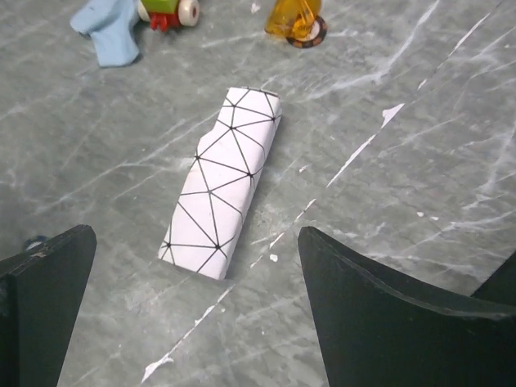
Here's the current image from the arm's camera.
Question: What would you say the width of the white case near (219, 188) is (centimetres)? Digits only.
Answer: 5.5

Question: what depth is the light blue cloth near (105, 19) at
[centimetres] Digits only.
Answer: 40.4

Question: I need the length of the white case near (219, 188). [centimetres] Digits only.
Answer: 15.9

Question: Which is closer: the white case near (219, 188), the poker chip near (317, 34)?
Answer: white case

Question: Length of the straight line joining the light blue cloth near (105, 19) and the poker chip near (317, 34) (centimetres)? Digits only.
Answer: 23.6

